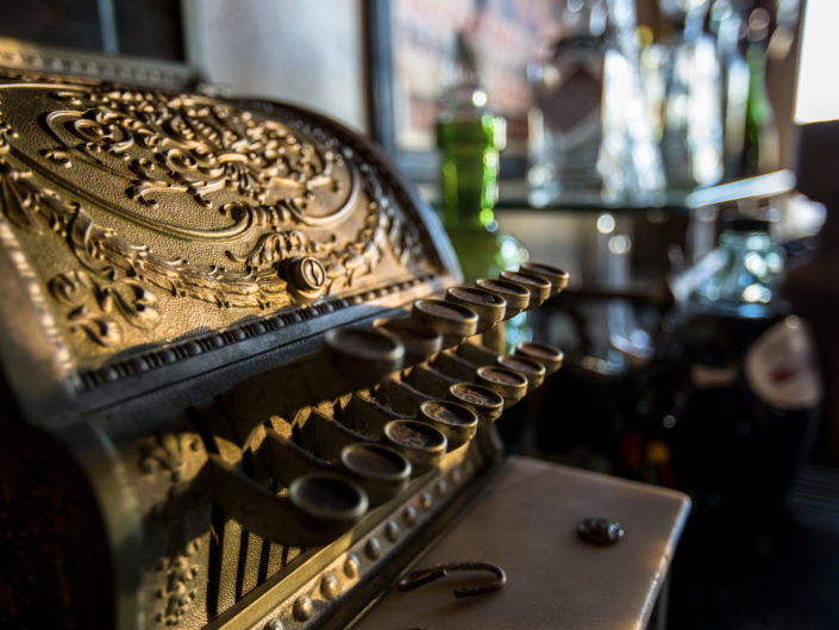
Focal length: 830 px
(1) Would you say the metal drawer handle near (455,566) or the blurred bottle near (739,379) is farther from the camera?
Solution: the blurred bottle
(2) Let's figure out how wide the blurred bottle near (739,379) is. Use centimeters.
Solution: 15.4 cm
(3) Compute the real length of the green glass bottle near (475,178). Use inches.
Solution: 9.8 in
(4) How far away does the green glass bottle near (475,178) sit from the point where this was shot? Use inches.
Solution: 25.7 in
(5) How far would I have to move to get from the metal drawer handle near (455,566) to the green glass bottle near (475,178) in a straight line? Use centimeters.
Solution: 33.8 cm
